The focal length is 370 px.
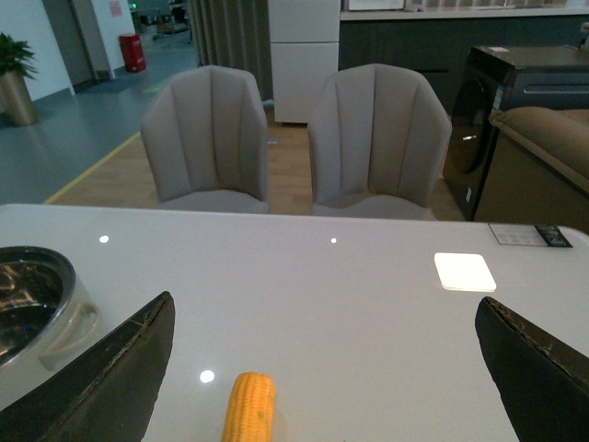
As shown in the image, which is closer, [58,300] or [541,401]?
[541,401]

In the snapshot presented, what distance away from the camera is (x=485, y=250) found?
71.0 cm

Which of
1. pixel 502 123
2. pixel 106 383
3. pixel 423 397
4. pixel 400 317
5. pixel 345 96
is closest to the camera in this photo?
pixel 106 383

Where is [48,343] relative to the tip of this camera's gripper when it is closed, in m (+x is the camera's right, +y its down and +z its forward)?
(-0.257, 0.096, 0.266)

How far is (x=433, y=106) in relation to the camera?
1.089m

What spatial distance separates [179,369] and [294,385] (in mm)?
156

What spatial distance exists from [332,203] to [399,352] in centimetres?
80.5

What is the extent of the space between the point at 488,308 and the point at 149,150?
1281 millimetres

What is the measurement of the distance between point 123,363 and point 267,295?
546mm

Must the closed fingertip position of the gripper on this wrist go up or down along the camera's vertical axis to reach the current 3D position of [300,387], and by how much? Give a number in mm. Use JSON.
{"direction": "down", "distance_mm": 181}

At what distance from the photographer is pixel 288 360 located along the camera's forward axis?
49.7 cm

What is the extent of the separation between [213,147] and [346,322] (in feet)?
3.007

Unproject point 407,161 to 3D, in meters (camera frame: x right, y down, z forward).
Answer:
(0.364, -0.207, 1.183)

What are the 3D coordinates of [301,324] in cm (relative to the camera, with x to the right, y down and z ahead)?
(1.0, 15.0, 55.5)

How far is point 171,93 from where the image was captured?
3.871ft

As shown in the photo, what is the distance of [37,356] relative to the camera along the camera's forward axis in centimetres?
35.8

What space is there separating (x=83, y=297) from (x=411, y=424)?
1.359ft

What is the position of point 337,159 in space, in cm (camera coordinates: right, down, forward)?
(14.2, -21.9, 122.2)

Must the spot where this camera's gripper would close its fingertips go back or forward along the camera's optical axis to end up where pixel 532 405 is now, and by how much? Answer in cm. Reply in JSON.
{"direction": "back", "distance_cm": 2.1}

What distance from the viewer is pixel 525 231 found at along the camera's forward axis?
74.9 centimetres

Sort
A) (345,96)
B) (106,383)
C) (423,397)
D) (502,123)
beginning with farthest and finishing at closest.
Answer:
(502,123) > (345,96) > (423,397) > (106,383)

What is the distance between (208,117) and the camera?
4.027 ft

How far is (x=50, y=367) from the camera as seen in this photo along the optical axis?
1.208 ft

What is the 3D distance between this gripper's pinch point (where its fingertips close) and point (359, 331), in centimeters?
47.0

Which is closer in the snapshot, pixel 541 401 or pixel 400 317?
pixel 541 401

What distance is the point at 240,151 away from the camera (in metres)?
1.259
